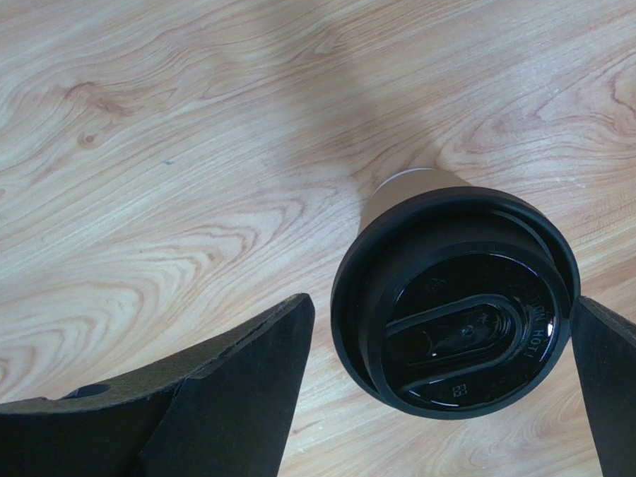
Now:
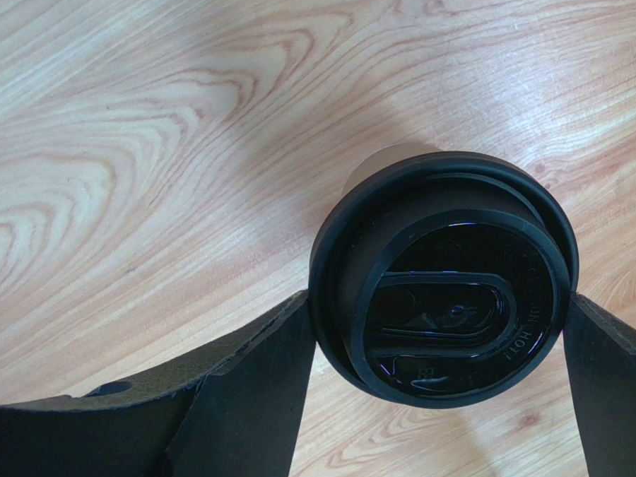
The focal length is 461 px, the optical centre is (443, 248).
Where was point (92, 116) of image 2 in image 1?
[129, 257]
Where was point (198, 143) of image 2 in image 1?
[208, 277]
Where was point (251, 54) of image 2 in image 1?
[253, 216]
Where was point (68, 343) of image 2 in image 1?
hidden
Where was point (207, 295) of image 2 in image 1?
hidden
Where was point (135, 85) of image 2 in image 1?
[162, 236]
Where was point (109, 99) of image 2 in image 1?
[142, 245]
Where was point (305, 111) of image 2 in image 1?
[296, 256]
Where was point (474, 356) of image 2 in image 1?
moved
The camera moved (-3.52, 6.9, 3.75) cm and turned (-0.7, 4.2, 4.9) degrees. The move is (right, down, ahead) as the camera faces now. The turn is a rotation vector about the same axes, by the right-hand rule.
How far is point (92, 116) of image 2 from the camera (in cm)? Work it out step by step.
Match in image 1: (129, 257)
Lens distortion: small
Without the rotation = (129, 257) rotated by (0.7, -4.2, -4.9) degrees = (79, 281)
Shift in y = 281 - 116 = 165 px
Pixels from centre = 281 - 248 = 33 px
Depth = (focal length · move down - pixels from centre · move ahead) / shift = (461 · 6.9 - 33 · 3.75) / 165 = (3180.9 - 123.75) / 165 = 3057.15 / 165 = 18.5 cm
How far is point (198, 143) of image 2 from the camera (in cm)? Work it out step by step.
Match in image 1: (208, 277)
Lens distortion: small
Without the rotation = (208, 277) rotated by (0.7, -4.2, -4.9) degrees = (167, 295)
Shift in y = 295 - 143 = 152 px
Pixels from centre = 295 - 248 = 47 px
Depth = (focal length · move down - pixels from centre · move ahead) / shift = (461 · 6.9 - 47 · 3.75) / 152 = (3180.9 - 176.25) / 152 = 3004.65 / 152 = 19.8 cm
